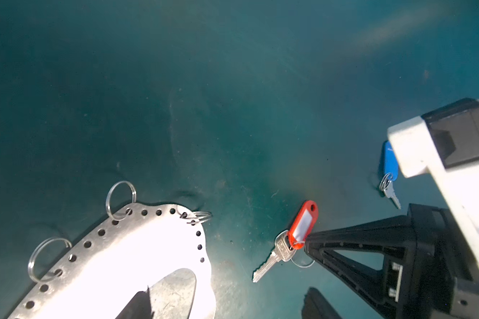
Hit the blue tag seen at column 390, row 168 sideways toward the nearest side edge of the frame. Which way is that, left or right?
right
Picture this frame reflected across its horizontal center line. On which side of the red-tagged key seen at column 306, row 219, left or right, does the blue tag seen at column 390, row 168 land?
right
